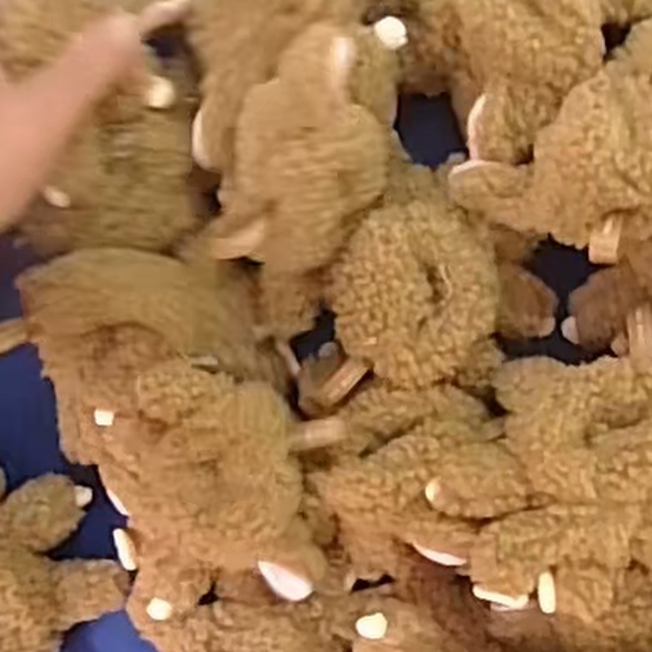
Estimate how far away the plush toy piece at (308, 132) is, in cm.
40.9
